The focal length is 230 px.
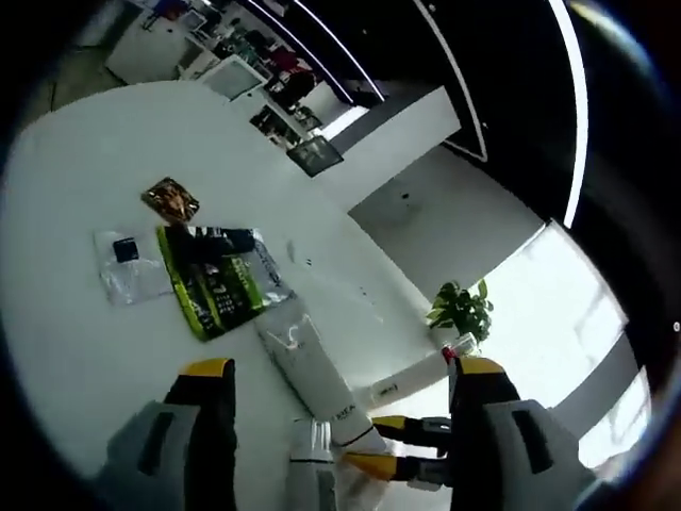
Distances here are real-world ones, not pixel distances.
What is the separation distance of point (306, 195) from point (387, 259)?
0.731m

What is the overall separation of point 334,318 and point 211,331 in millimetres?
214

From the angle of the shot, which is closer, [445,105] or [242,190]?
[242,190]

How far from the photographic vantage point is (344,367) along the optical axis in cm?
27.3

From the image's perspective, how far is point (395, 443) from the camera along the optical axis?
228 millimetres

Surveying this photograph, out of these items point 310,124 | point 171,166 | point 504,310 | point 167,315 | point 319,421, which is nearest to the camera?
point 167,315

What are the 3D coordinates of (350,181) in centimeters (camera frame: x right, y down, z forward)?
(7.8, -97.8, 285.3)

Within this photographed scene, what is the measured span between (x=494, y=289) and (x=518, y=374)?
1052 millimetres

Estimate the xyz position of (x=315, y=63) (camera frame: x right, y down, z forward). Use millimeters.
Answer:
(-718, -4739, 3988)

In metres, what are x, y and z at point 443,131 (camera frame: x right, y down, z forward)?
(1.382, -1.742, 2.584)

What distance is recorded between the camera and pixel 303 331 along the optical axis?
0.209 metres

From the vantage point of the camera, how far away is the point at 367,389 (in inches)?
11.06

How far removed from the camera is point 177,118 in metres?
0.264

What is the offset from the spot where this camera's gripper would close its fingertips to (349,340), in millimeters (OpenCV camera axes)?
(10, 81, 210)

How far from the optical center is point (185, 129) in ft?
0.903

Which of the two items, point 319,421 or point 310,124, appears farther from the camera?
point 310,124

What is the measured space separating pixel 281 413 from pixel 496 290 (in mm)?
2723

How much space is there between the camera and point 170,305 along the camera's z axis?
0.431ft

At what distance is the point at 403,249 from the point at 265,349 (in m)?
3.065

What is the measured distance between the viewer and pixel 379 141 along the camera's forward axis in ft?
8.283

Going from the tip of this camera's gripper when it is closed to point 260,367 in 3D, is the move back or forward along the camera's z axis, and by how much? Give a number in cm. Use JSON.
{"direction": "forward", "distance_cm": 4.6}

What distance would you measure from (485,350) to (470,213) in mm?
1814

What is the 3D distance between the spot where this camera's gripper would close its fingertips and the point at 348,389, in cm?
10.4

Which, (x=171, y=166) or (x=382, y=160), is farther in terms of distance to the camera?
(x=382, y=160)

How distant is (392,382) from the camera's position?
27.1 cm

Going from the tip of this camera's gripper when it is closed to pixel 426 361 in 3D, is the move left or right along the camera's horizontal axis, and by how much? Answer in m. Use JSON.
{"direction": "right", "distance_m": 0.110}

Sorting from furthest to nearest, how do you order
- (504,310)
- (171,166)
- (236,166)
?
(504,310), (236,166), (171,166)
